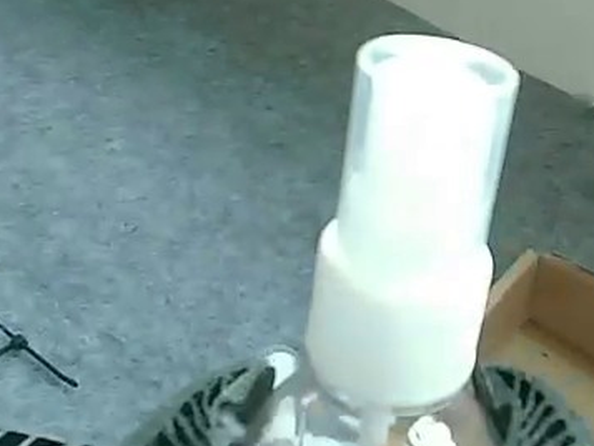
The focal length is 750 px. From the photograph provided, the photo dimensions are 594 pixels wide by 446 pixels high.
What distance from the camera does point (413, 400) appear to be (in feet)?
0.318

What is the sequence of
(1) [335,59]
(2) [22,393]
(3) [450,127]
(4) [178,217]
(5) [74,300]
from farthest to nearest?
(1) [335,59]
(4) [178,217]
(5) [74,300]
(2) [22,393]
(3) [450,127]

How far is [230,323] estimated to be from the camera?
0.329m

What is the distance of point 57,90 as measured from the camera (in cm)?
44.2

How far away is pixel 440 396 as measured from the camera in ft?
0.321

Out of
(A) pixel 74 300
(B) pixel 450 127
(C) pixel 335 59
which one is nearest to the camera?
(B) pixel 450 127

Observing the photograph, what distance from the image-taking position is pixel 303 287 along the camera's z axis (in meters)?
0.342

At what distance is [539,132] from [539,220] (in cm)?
7.1

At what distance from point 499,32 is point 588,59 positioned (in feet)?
0.201

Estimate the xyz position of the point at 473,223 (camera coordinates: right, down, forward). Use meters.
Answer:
(0.021, 0.000, 0.088)

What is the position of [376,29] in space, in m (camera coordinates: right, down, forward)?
(0.052, -0.126, 0.485)

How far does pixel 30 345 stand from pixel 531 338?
21.0 centimetres

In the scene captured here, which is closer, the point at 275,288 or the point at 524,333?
the point at 524,333

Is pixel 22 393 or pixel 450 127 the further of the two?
pixel 22 393

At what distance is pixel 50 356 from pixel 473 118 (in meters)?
0.275

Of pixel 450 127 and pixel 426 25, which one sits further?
pixel 426 25

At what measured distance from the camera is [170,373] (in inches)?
12.33

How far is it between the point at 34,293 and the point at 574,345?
0.771 ft

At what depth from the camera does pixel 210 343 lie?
12.70 inches

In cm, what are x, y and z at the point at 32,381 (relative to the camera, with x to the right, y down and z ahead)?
(-10.3, 6.3, 31.3)

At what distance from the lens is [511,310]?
30.2 centimetres

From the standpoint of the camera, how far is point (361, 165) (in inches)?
3.44

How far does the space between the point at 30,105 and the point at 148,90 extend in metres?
0.062
